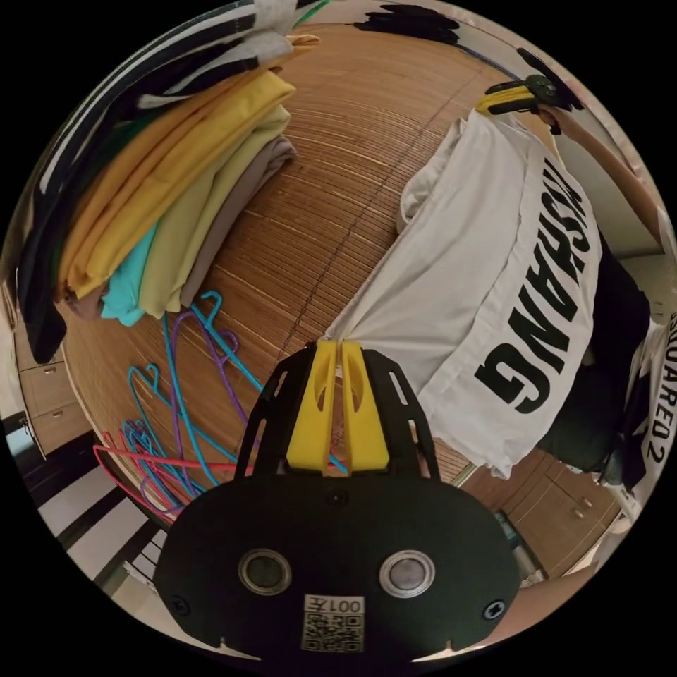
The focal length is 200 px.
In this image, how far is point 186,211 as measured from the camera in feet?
0.397

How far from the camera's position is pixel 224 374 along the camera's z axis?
0.676 ft

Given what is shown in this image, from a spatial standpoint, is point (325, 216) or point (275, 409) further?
point (325, 216)

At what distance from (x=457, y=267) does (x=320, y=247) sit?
0.474 ft

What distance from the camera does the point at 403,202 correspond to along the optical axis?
0.164 meters

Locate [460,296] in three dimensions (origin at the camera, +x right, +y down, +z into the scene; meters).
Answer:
(0.121, -0.049, 0.178)

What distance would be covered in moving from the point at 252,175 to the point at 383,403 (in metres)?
0.260

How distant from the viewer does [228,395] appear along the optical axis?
0.218 metres

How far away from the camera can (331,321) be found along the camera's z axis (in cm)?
20.4

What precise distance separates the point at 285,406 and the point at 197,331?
0.213m

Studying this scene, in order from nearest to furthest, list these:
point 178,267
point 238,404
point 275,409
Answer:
point 275,409 < point 178,267 < point 238,404

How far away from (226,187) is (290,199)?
76 mm

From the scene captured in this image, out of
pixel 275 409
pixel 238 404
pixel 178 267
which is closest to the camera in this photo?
pixel 275 409

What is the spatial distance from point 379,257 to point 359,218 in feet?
0.162

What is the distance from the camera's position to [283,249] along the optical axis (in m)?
0.198

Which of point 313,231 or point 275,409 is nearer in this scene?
point 275,409

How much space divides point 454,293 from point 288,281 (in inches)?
6.83

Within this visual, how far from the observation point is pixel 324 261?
19.7 centimetres

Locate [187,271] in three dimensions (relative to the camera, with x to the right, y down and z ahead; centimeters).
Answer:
(-16.8, -7.9, 16.8)

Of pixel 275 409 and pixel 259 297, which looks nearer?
pixel 275 409

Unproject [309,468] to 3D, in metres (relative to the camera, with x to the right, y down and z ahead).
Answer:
(-0.011, 0.043, 0.060)

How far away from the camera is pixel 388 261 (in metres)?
0.169

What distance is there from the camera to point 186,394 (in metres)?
0.221
